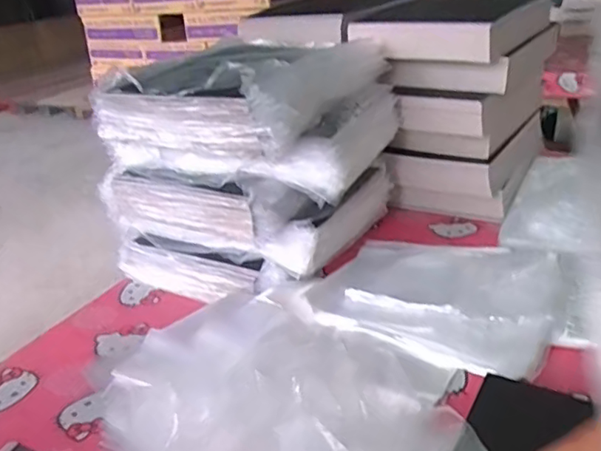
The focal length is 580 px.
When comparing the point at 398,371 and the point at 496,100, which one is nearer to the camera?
the point at 398,371

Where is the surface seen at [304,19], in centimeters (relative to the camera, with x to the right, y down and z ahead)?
(0.9, -42.5, 119.7)

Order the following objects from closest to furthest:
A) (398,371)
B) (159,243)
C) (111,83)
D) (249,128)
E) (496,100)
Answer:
(398,371) → (249,128) → (111,83) → (159,243) → (496,100)

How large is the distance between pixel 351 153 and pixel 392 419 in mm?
373

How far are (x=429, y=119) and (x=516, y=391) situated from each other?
1.711 ft

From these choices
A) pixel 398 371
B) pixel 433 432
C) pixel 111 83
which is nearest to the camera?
pixel 433 432

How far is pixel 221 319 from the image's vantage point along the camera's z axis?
0.816m

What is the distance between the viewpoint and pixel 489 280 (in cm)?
85.2

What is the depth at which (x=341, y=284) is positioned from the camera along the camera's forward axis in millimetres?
909

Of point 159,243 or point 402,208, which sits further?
point 402,208

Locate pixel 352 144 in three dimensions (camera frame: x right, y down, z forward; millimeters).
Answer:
(75, -116, 831)

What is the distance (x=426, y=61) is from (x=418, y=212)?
276 mm

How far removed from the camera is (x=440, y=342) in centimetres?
76.8

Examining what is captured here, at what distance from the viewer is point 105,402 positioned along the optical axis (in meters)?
0.703

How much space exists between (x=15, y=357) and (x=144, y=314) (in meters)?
0.187

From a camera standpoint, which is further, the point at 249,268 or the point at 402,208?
the point at 402,208

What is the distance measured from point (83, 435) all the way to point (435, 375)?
0.422 metres

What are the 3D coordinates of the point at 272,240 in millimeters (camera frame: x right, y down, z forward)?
(-40, 21, 818)

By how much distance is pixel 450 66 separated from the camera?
1026mm

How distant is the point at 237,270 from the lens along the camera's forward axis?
867mm

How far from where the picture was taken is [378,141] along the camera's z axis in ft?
3.100

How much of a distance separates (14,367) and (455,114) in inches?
31.52

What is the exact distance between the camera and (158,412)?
0.620 m
